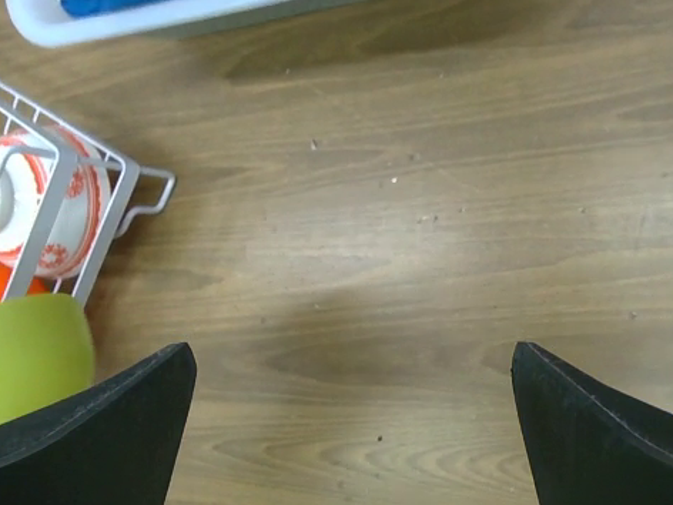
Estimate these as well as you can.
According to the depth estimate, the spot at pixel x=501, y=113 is 13.6 in from the camera.
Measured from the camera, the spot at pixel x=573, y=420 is 3.9 in away.
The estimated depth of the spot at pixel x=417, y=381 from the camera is 14.4 in.
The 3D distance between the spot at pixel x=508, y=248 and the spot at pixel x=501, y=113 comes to 3.3 in.
